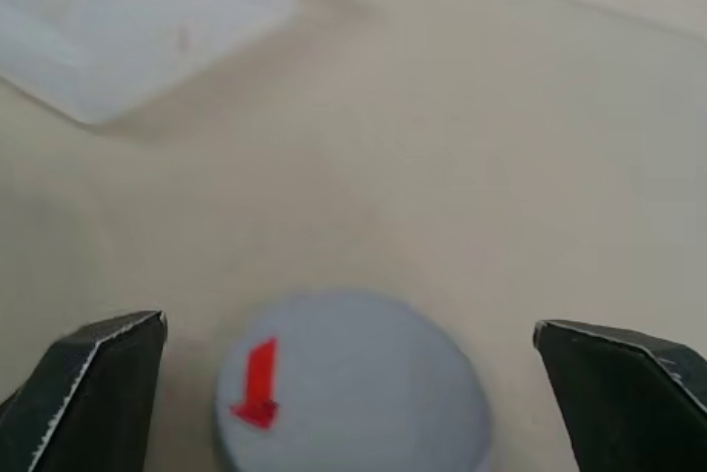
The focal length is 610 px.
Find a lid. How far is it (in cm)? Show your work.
Pixel: (352, 423)
Endpoints: (214, 425), (492, 425)
Size in pixels = 492 - 214 = 278 px
True size ≈ 4.6 cm
Distance from the camera = focal length * true size / size in pixels = 610 * 4.6 / 278 = 10.1 cm
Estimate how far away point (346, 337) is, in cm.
11.0
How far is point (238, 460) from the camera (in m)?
0.092
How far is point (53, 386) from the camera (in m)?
0.067
